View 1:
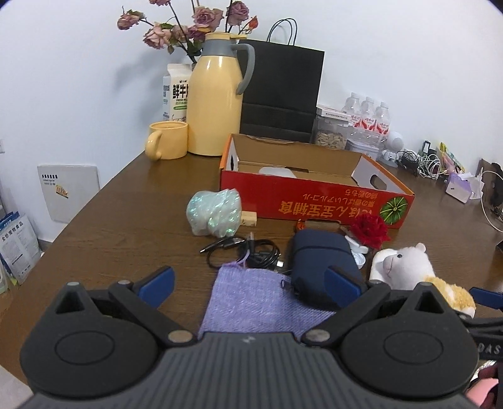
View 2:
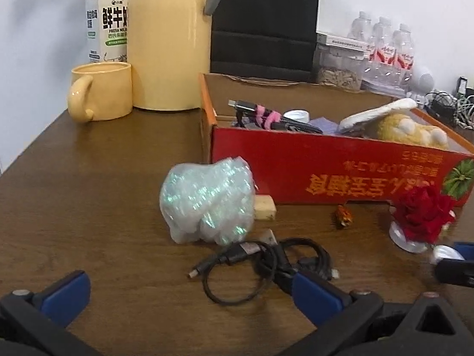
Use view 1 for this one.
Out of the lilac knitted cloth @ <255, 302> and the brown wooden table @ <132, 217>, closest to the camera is the lilac knitted cloth.
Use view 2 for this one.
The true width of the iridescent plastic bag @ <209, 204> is six centimetres.
